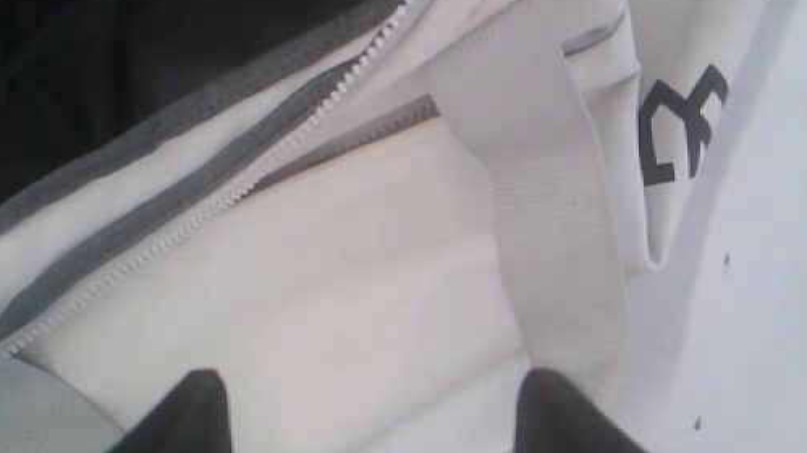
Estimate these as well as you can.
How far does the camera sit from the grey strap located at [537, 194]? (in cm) 24.5
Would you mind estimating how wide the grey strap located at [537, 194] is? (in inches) 1.5
